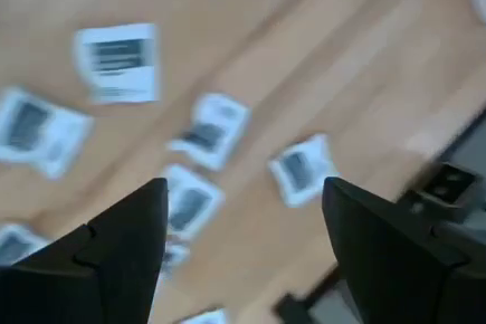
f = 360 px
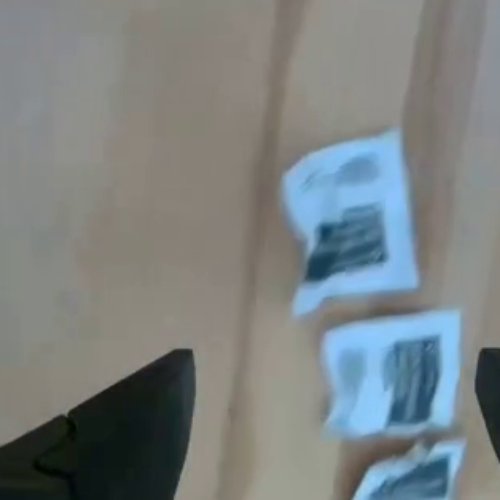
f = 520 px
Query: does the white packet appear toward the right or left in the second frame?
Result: right
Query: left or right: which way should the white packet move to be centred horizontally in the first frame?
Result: right
